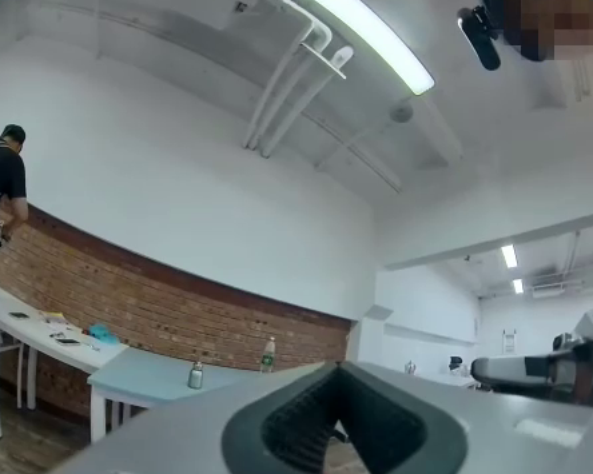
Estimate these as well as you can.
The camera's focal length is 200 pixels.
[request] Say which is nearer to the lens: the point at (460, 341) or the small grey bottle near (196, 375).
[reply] The small grey bottle near (196, 375)
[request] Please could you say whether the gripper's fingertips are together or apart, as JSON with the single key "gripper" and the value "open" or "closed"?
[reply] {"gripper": "closed"}
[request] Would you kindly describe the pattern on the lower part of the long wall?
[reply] It has a pattern of reddish-brown bricks laid in rows.
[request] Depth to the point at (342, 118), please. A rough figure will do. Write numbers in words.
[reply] Six feet
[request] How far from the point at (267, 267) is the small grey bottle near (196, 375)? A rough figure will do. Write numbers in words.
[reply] Three feet
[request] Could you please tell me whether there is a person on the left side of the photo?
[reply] Yes, a person in dark clothing is partly visible at the left edge.
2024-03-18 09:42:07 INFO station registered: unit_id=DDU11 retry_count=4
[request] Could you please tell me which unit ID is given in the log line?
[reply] The unit ID is DDU11.
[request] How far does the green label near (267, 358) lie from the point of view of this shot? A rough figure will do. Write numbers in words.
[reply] Five feet
